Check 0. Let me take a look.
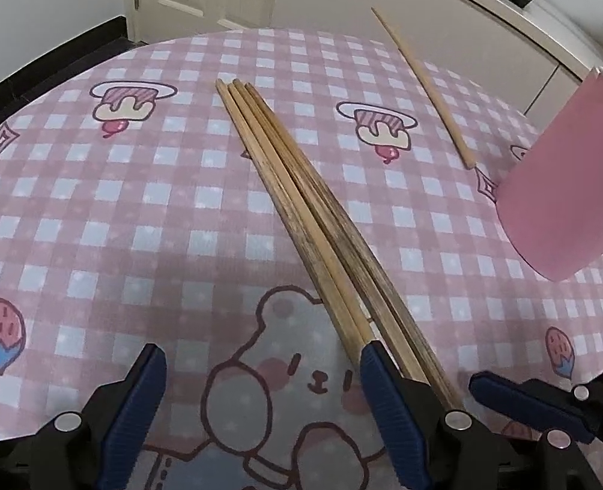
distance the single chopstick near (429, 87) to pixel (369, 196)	135 millimeters
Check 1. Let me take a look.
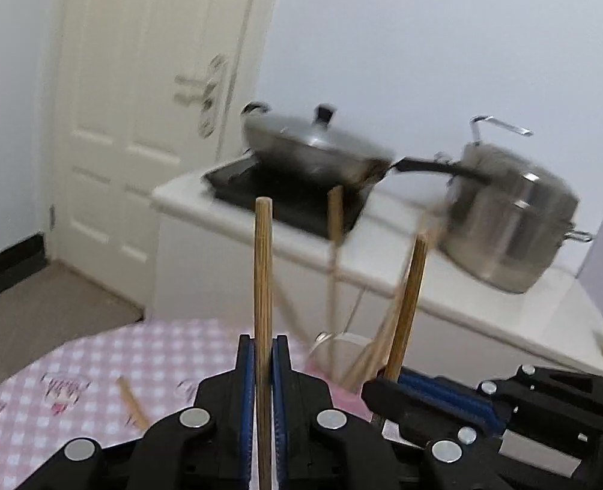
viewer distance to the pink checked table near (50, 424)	260 millimeters
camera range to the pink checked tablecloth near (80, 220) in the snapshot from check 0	143 millimeters
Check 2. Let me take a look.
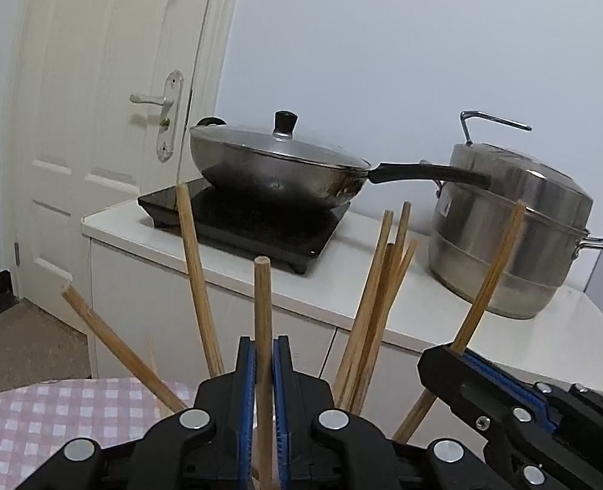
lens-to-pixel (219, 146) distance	513 millimeters
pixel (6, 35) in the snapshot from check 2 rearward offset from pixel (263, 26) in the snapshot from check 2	124 millimeters
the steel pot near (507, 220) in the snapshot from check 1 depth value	587 millimeters
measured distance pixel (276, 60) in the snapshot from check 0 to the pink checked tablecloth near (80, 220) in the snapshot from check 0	169 millimeters
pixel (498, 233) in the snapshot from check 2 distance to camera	491 millimeters
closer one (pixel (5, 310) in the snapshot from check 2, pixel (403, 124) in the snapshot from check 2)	pixel (403, 124) in the snapshot from check 2
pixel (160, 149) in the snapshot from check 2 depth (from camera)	949 millimeters
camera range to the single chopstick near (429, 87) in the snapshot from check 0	255 millimeters
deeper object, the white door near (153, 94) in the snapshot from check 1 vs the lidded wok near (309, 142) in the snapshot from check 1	the white door
